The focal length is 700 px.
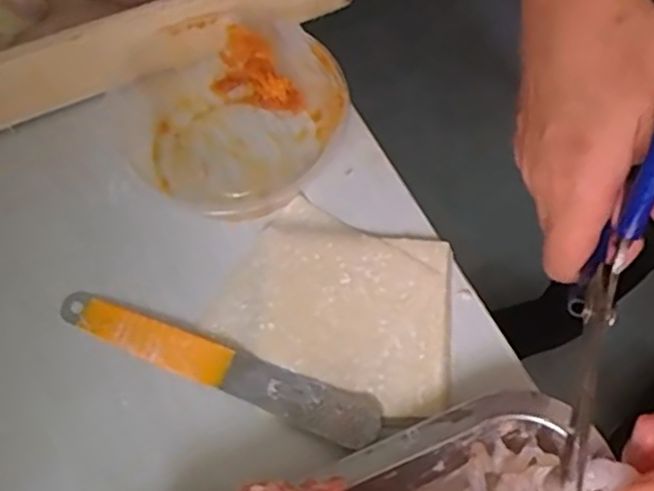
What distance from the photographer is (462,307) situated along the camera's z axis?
326mm

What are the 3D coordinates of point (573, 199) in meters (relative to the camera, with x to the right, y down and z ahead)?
(0.101, -0.019, 0.282)

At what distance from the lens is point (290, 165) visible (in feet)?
1.180

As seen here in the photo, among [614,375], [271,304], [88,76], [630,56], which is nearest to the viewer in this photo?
[630,56]

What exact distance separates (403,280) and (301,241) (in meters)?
0.053

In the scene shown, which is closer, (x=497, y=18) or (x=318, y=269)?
(x=318, y=269)

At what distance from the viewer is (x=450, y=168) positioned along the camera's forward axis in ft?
3.926

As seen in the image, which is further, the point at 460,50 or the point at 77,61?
the point at 460,50

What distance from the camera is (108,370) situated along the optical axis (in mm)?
318

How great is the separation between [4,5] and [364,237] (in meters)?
0.226

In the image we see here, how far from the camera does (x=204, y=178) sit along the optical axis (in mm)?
355

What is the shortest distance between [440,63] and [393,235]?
93.2 centimetres

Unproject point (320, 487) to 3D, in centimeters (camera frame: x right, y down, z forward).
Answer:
(-0.2, 9.3, 26.9)

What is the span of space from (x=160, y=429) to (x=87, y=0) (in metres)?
0.232

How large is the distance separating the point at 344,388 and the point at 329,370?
0.40 inches

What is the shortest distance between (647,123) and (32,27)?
313mm

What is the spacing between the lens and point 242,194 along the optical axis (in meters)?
0.350

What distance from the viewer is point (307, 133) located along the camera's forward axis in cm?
36.8

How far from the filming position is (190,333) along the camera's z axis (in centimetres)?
31.7

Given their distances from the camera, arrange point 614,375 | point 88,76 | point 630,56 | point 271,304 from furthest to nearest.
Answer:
point 614,375 > point 88,76 > point 271,304 > point 630,56

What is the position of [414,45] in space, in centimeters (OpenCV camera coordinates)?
(15.1, -34.6, 119.8)

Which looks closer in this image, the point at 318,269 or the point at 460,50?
the point at 318,269

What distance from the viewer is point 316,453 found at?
0.940 feet
